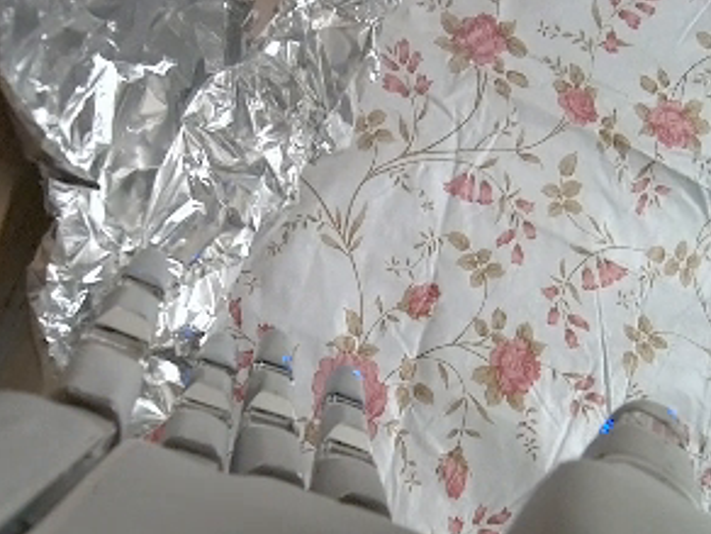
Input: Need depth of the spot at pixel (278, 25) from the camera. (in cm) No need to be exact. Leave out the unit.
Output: 26
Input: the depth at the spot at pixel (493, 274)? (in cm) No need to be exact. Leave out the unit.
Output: 61
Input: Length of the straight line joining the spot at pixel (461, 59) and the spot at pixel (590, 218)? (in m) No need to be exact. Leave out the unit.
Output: 0.22
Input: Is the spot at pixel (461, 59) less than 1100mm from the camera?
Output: Yes.
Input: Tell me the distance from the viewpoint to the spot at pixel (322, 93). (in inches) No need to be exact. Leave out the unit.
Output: 10
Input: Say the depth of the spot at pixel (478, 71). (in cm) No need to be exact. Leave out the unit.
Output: 63
